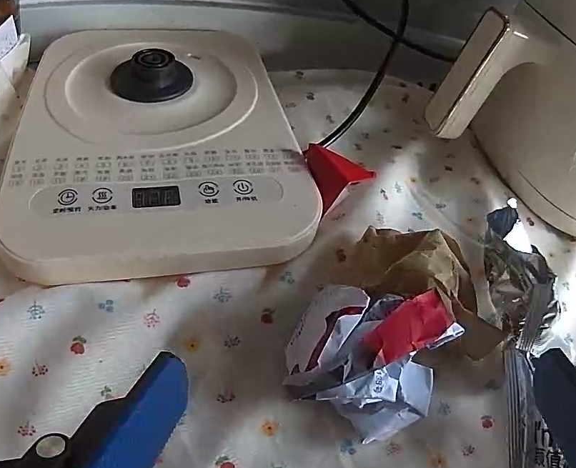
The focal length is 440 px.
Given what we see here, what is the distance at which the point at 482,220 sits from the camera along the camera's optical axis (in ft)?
0.927

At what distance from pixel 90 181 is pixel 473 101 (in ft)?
0.850

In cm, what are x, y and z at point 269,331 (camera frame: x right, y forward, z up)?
(-0.9, 19.8, -4.5)

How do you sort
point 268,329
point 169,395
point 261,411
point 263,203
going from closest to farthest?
point 169,395
point 261,411
point 268,329
point 263,203

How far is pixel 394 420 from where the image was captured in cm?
16.6

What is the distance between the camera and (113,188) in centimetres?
20.5

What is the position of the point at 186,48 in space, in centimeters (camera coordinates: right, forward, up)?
(-8.1, 30.8, 13.9)

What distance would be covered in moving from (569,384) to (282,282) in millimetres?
147

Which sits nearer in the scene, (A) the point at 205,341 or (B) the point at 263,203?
(A) the point at 205,341

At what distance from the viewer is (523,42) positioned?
0.828 ft

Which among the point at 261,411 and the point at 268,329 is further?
the point at 268,329

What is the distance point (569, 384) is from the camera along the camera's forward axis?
0.269 feet

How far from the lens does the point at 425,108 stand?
0.359m

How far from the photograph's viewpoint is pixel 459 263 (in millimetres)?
185

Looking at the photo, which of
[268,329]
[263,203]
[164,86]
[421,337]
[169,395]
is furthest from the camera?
[164,86]

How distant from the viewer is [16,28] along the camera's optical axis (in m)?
0.248

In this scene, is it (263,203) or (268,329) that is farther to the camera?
(263,203)

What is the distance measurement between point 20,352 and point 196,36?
0.268m

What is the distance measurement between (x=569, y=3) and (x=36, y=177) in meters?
0.362

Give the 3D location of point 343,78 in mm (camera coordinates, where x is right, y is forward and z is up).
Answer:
(44, 352, 131)

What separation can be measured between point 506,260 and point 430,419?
89 millimetres

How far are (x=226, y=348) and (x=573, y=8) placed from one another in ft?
1.048

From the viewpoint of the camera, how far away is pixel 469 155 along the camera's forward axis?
331 mm
